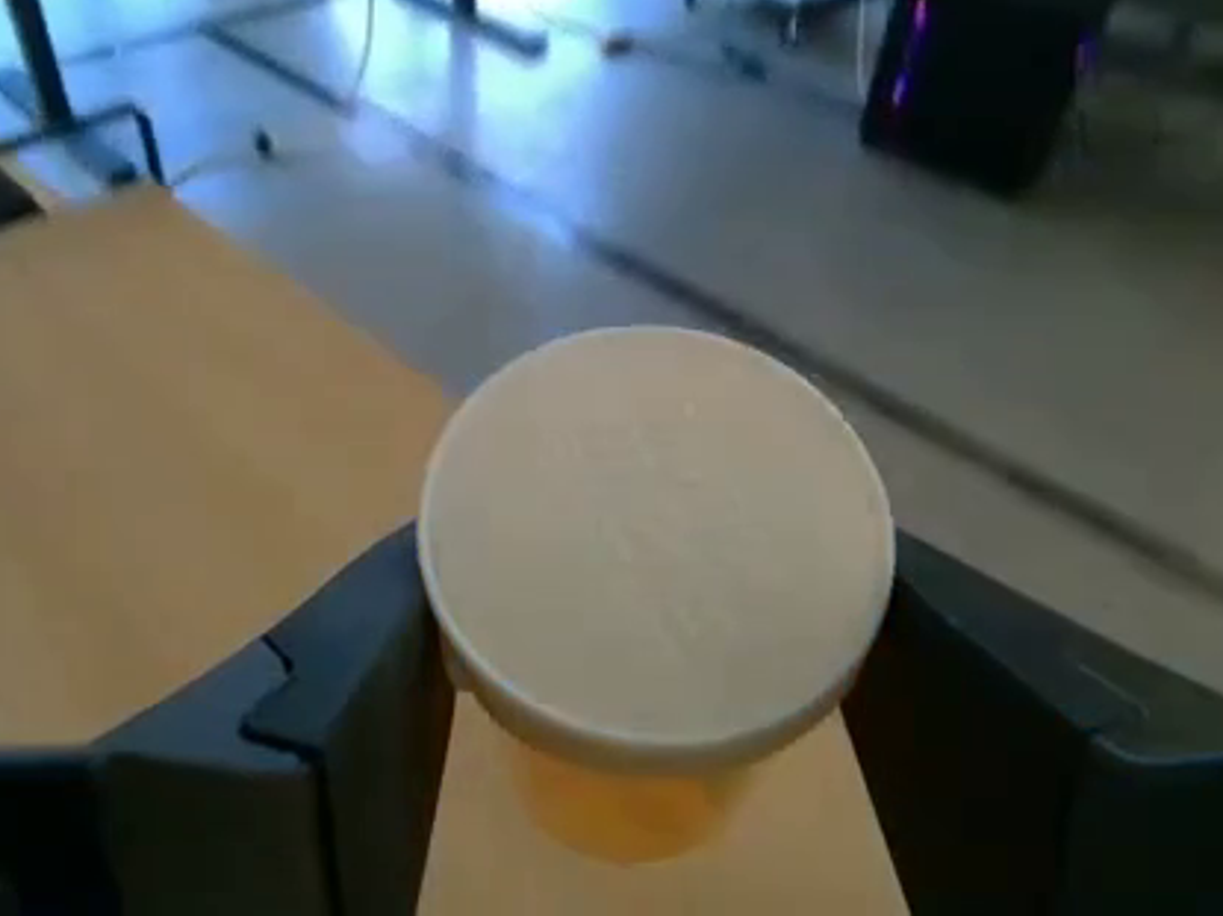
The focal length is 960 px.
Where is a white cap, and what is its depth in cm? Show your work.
Position in the image: (658, 543)
Edge pixels: (419, 549), (891, 549)
Size in pixels = 891 − 419 = 472 px
True size ≈ 4.1 cm
Distance = focal length × true size ÷ size in pixels = 960 × 4.1 ÷ 472 = 8.3 cm
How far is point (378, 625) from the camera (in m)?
0.077
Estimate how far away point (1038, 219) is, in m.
2.285
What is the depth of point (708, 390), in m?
0.093
